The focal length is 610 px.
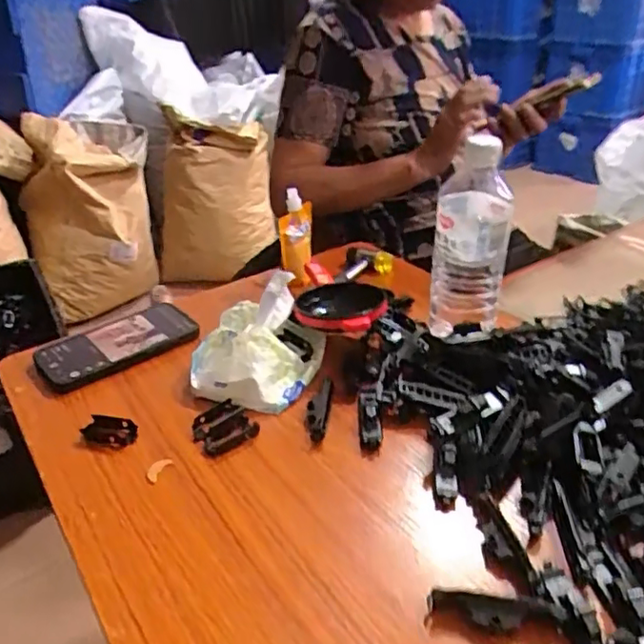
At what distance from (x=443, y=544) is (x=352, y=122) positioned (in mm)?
690

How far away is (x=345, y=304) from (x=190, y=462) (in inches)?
10.68

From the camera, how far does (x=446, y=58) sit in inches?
39.22

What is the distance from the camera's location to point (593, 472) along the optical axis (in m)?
0.441

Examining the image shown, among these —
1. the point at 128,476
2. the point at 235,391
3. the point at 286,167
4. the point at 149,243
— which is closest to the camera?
the point at 128,476

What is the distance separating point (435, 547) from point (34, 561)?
1.058 metres

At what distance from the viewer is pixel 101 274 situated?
79.81 inches

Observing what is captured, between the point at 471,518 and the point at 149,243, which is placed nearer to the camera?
the point at 471,518

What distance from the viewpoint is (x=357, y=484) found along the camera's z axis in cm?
48.3

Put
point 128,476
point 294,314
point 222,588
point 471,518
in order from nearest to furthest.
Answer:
1. point 222,588
2. point 471,518
3. point 128,476
4. point 294,314

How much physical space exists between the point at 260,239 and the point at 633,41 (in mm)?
1573

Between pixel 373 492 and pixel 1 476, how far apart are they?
55.10 inches

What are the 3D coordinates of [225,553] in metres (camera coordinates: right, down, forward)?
(-0.069, 0.165, 0.434)

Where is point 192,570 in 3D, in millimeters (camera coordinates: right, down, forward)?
(-89, 171, 422)

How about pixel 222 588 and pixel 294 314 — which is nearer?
pixel 222 588

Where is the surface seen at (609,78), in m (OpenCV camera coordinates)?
(1.165, -0.988, 2.479)

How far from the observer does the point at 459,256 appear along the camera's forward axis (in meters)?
0.567

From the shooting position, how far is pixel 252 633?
1.248ft

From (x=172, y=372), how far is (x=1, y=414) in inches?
27.15

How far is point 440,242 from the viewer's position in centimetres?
58.0

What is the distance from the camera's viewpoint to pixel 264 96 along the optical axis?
2.215 m

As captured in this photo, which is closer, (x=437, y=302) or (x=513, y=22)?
(x=437, y=302)

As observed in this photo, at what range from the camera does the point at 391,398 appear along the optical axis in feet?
1.778
